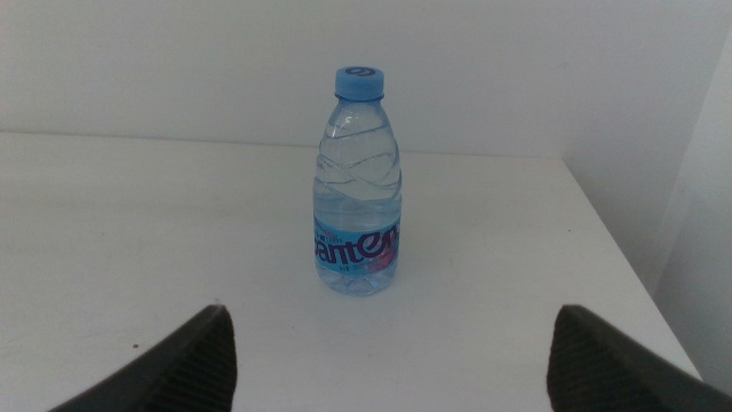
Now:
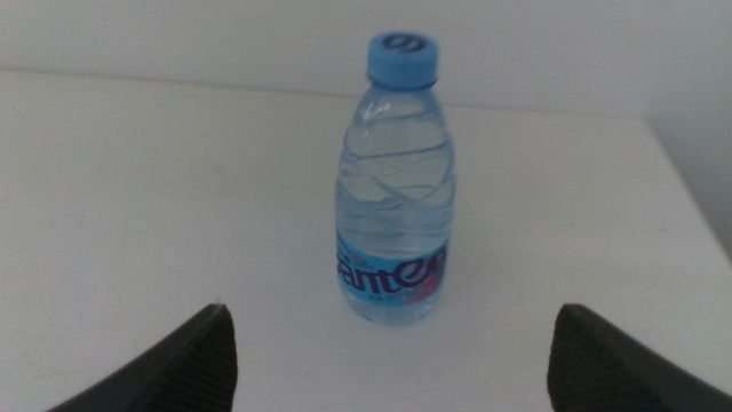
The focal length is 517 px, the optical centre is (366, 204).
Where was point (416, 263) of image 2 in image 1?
[374, 236]
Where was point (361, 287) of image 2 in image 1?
[334, 260]
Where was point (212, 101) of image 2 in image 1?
[203, 150]
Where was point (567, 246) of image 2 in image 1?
[495, 243]
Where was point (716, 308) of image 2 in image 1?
[608, 280]
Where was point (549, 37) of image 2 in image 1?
[477, 94]
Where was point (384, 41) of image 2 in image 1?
[347, 70]
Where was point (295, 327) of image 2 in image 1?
[282, 300]
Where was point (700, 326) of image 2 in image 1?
[595, 291]
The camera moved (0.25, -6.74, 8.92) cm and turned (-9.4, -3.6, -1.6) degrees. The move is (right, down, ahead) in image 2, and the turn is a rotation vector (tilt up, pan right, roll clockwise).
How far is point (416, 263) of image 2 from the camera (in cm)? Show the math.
Same point in image 1: (374, 236)
Lens distortion: small
With the camera's turn undone = (374, 236) rotated by (9.4, 3.6, 1.6) degrees = (407, 152)
Disparity in y = 152 - 263 = -111 px
Pixels from centre = 152 - 204 = -52 px
Depth = (focal length * move down - pixels from centre * move ahead) / disparity = (517 * (-6.74) - (-52) * 8.92) / (-111) = (-3484.58 - (-463.84)) / (-111) = -3020.74 / (-111) = 27.2 cm
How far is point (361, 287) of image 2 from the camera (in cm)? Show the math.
Same point in image 1: (334, 260)
Lens distortion: small
With the camera's turn undone = (334, 260) rotated by (9.4, 3.6, 1.6) degrees = (366, 174)
Disparity in y = 174 - 287 = -113 px
Pixels from centre = 174 - 204 = -30 px
Depth = (focal length * move down - pixels from centre * move ahead) / disparity = (517 * (-6.74) - (-30) * 8.92) / (-113) = (-3484.58 - (-267.6)) / (-113) = -3216.98 / (-113) = 28.5 cm
